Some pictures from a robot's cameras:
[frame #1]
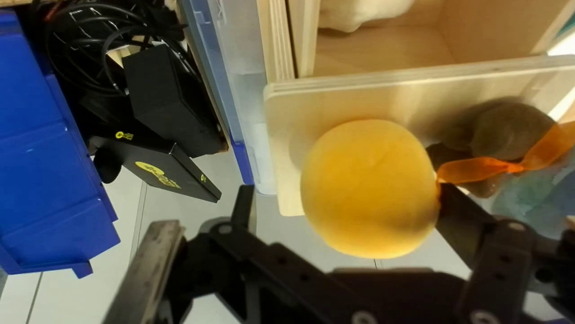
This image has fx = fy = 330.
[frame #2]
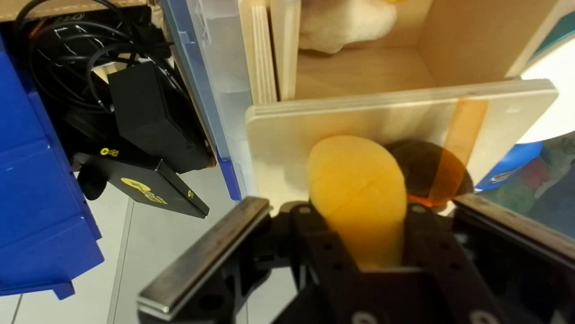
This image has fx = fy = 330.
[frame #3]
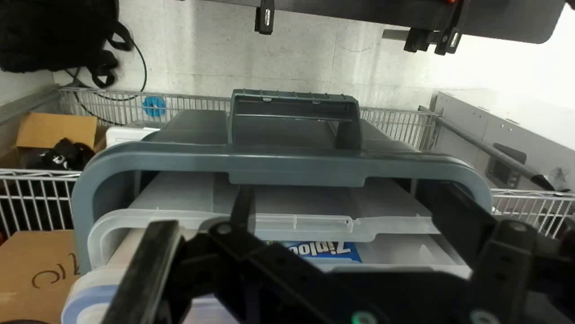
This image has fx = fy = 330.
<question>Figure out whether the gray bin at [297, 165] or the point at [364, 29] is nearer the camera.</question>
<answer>the gray bin at [297, 165]</answer>
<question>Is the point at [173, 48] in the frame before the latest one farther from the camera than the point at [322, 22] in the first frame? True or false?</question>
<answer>true</answer>
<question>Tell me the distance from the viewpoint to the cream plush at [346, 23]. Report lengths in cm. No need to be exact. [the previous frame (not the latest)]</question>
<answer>19 cm</answer>
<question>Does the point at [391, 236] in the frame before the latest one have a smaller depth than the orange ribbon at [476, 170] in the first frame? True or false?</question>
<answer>true</answer>
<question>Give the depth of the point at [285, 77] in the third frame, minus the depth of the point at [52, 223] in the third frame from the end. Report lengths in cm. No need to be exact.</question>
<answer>79 cm</answer>
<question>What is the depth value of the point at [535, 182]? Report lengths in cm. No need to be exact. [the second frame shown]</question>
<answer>47 cm</answer>
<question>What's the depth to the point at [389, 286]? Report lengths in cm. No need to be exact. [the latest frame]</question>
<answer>9 cm</answer>
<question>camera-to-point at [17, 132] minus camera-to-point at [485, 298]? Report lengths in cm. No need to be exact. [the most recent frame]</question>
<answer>85 cm</answer>
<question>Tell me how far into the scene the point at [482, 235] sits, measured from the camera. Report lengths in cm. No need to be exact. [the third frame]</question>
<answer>12 cm</answer>
